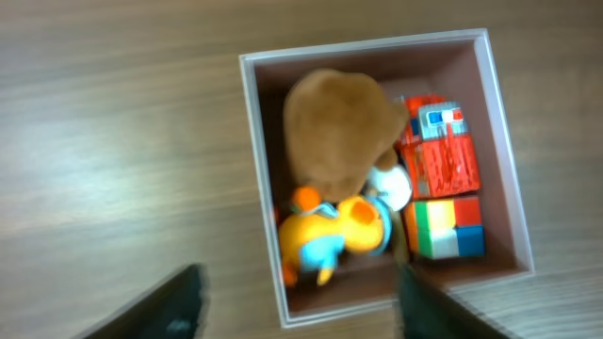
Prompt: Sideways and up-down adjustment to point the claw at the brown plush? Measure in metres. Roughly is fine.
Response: The lateral and vertical move bringing the gripper in line with the brown plush is 0.03 m right and 0.00 m up.

